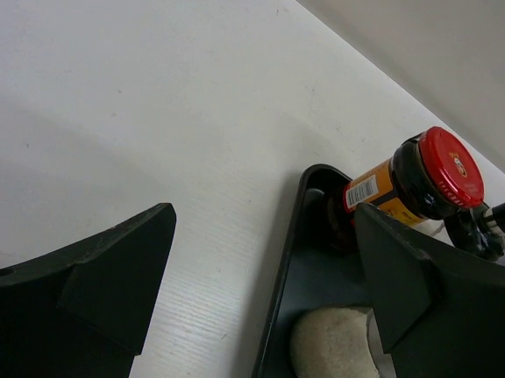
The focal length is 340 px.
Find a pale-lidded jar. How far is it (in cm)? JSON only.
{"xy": [337, 343], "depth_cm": 22.3}
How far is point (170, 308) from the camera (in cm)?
22.3
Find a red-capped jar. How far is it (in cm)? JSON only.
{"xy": [430, 177], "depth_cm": 23.7}
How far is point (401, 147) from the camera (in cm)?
26.8
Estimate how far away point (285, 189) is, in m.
0.329
